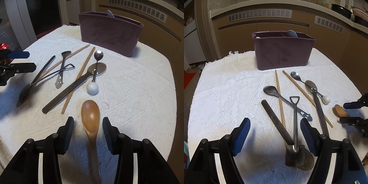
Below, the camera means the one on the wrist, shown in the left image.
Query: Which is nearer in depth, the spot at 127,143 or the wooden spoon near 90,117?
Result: The spot at 127,143 is the nearer one.
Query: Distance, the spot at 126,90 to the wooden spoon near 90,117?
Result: About 9.4 centimetres apart.
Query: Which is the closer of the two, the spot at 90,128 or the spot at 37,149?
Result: The spot at 37,149.
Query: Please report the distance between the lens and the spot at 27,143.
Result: Close to 5.6 centimetres.
